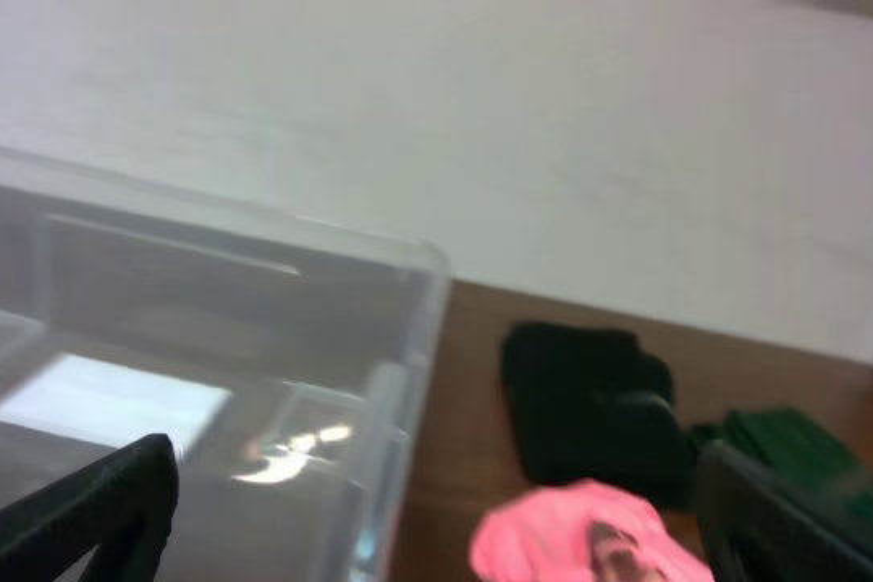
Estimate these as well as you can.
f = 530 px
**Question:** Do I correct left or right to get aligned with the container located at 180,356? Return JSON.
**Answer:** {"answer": "left"}

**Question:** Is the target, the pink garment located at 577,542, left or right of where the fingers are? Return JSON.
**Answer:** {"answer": "right"}

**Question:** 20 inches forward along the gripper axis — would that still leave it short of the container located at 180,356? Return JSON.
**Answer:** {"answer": false}

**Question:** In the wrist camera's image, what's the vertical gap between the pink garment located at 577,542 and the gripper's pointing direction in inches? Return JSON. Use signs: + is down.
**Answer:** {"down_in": 6.1}

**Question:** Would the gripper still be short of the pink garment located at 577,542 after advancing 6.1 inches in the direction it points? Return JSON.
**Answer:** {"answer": false}

